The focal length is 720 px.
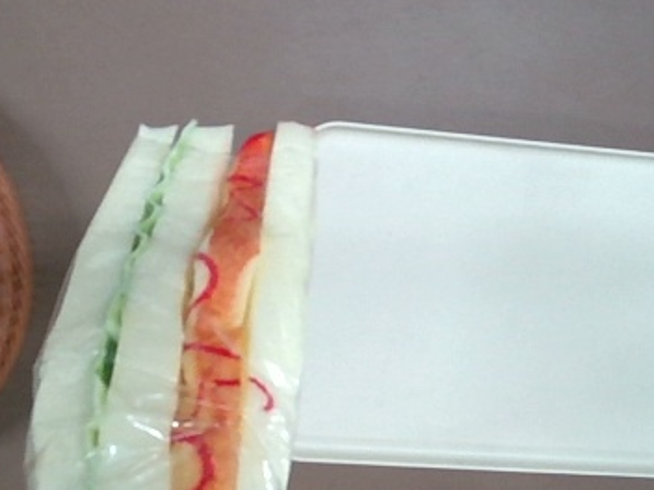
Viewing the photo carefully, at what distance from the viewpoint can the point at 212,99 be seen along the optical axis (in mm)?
524

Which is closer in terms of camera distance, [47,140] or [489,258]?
[47,140]

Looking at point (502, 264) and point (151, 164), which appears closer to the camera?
point (151, 164)

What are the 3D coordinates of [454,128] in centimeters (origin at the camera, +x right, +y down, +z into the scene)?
(9.4, -8.6, 56.0)

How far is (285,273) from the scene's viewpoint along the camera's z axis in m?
0.142

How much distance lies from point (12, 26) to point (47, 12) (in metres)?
0.027

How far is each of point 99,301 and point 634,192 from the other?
539 millimetres

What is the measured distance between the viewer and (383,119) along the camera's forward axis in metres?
0.549

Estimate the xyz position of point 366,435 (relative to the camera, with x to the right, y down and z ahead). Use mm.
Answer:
(32, 156, 587)

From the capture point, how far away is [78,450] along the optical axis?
0.115 metres

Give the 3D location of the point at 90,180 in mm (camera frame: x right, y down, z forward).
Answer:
(-173, -47, 515)

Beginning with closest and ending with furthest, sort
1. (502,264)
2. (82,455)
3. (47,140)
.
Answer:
(82,455) < (47,140) < (502,264)

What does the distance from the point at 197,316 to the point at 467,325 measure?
1.570 ft

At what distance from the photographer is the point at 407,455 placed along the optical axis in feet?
1.958

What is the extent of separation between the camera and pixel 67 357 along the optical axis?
0.127 metres

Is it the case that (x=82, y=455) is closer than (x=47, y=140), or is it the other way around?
(x=82, y=455)

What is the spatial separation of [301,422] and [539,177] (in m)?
0.266

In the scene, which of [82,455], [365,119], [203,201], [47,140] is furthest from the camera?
[365,119]

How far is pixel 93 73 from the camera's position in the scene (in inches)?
19.87

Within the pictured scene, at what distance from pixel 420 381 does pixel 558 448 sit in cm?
13.8

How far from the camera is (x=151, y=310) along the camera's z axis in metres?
0.130

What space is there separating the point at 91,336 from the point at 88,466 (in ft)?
0.086

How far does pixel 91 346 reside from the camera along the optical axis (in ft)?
0.419
